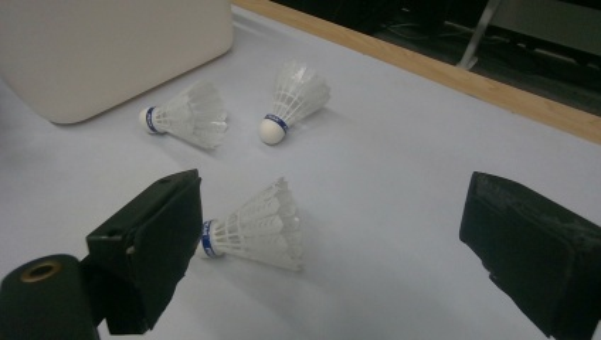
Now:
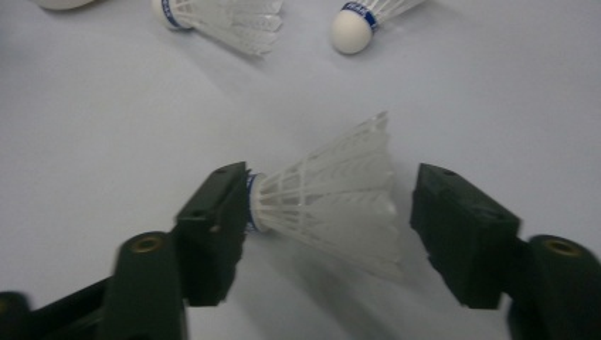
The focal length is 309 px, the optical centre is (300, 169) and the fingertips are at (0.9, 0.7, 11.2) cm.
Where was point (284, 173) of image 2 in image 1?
[228, 216]
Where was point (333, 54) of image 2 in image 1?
[262, 145]
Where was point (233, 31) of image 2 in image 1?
[194, 133]
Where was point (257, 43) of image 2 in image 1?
[211, 140]
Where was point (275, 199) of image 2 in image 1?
[224, 231]
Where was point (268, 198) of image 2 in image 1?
[219, 232]
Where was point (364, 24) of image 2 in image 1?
[278, 127]
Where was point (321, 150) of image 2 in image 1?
[249, 201]
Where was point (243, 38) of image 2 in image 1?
[201, 138]
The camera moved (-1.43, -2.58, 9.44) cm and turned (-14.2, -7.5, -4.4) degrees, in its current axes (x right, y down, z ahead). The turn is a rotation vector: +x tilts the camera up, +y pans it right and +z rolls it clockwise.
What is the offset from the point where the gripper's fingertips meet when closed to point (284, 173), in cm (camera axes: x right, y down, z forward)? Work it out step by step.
Match in image 1: (228, 216)
Lens distortion: small
With the camera's turn undone = (228, 216) rotated by (14.2, 7.5, 4.4) degrees = (270, 135)
Shift in y = 135 - 173 = -38 px
Pixels from centre = 135 - 169 = -34 px
Depth = (focal length × move down - pixels from centre × move ahead) / shift = (309 × (-2.58) - (-34) × 9.44) / (-38) = (-797.22 - (-320.96)) / (-38) = -476.26 / (-38) = 12.5 cm
Right of the camera = (x - centre x) × depth / focal length = (284 - 300) × 12.5 / 309 = -0.6 cm
Down from the camera = (y - centre y) × depth / focal length = (173 - 169) × 12.5 / 309 = 0.2 cm
Offset = (right, down, depth) - fingertips = (-0.6, 0.2, 12.5) - (0.9, 0.7, 11.2) = (-1.5, -0.5, 1.3) cm
Between the fingers? maybe
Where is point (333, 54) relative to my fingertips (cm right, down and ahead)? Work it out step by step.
Match in image 1: (262, 145)
Lens distortion: small
With the camera's turn undone = (262, 145) rotated by (14.2, 7.5, 4.4) degrees = (307, 64)
Shift in x = 307 - 333 = -26 px
Pixels from centre = 307 - 300 = 7 px
Depth = (focal length × move right - pixels from centre × move ahead) / shift = (309 × (-1.43) - 7 × 9.44) / (-26) = (-441.87 - 66.08) / (-26) = -507.95 / (-26) = 19.5 cm
Right of the camera = (x - centre x) × depth / focal length = (333 - 300) × 19.5 / 309 = 2.1 cm
Down from the camera = (y - centre y) × depth / focal length = (54 - 169) × 19.5 / 309 = -7.3 cm
Offset = (right, down, depth) - fingertips = (2.1, -7.3, 19.5) - (0.9, 0.7, 11.2) = (1.2, -8.0, 8.3) cm
Between the fingers? no
